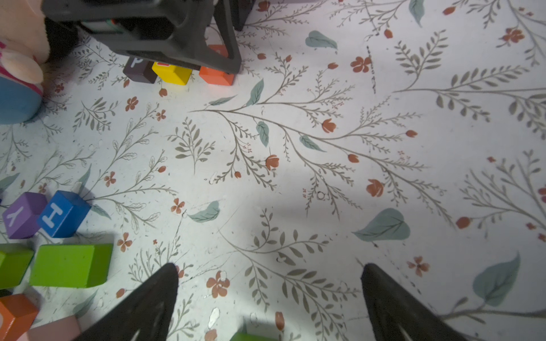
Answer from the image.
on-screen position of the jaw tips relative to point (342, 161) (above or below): Below.
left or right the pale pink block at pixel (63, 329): Left.
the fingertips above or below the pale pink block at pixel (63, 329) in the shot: Above.
